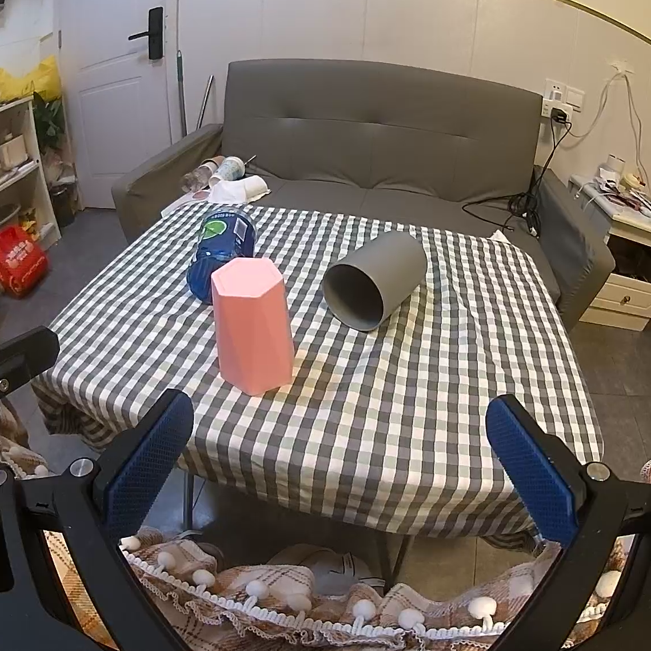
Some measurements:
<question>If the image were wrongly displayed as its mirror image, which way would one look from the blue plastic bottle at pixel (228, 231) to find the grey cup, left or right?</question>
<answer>left</answer>
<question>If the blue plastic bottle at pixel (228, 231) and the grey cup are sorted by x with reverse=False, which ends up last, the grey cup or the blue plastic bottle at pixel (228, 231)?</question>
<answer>the grey cup</answer>
